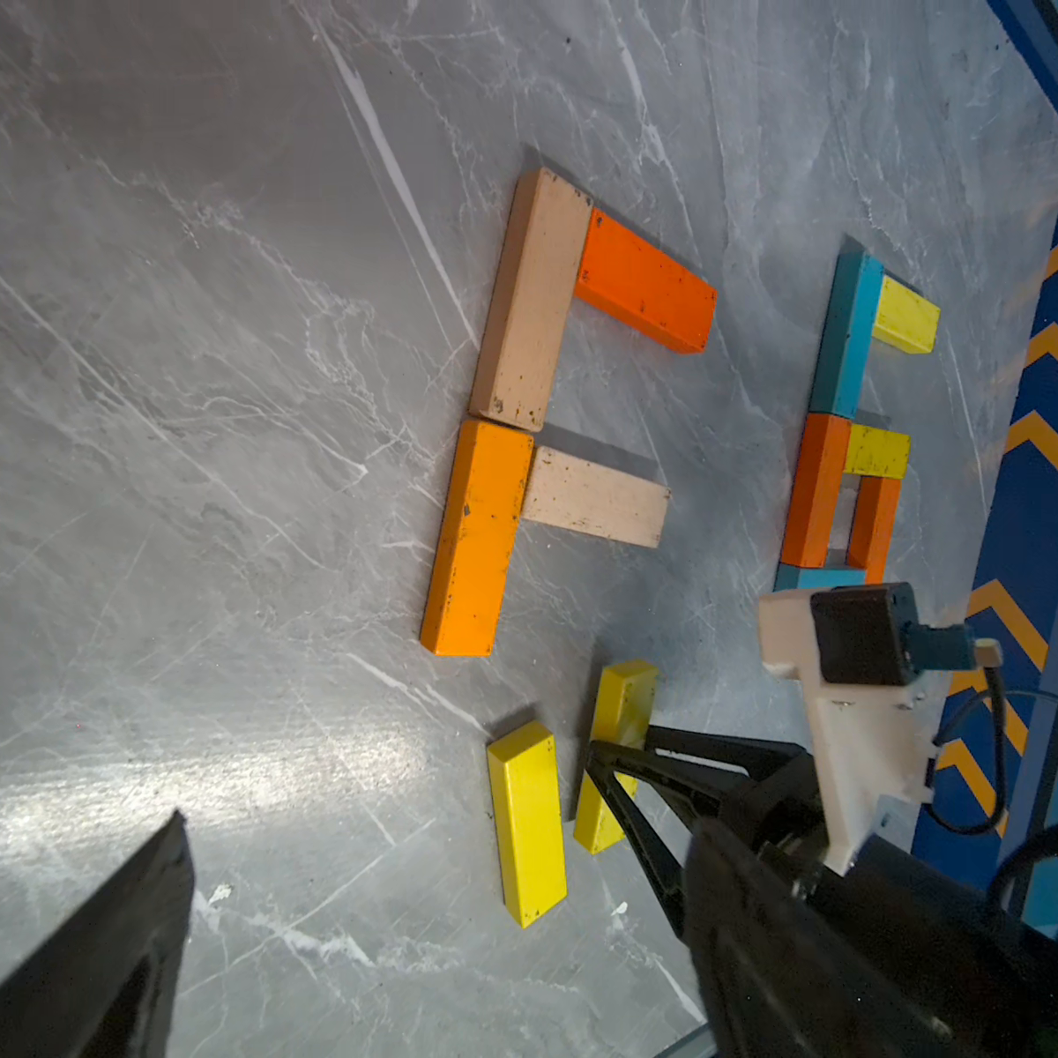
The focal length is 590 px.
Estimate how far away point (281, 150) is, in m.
0.185
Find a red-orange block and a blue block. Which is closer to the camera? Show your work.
Red-orange block: pixel (636, 284), depth: about 25.7 cm
Blue block: pixel (853, 302), depth: about 35.6 cm
Depths: 25.7 < 35.6
Answer: red-orange block
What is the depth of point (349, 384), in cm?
20.9
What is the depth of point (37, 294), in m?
0.159
